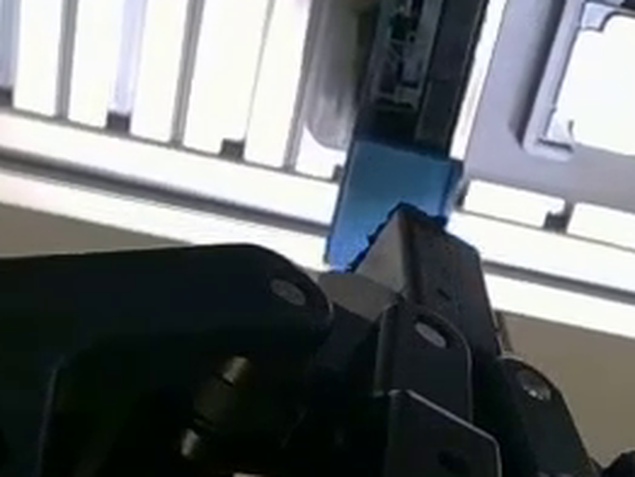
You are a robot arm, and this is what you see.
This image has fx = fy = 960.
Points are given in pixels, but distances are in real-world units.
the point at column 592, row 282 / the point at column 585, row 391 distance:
106.6 cm
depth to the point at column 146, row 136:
35.1 cm
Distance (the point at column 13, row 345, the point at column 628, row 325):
31.8 cm
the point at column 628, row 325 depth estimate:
36.6 cm
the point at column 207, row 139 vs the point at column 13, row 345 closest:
The point at column 13, row 345
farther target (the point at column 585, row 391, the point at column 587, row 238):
The point at column 585, row 391
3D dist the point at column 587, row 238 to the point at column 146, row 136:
16.5 cm
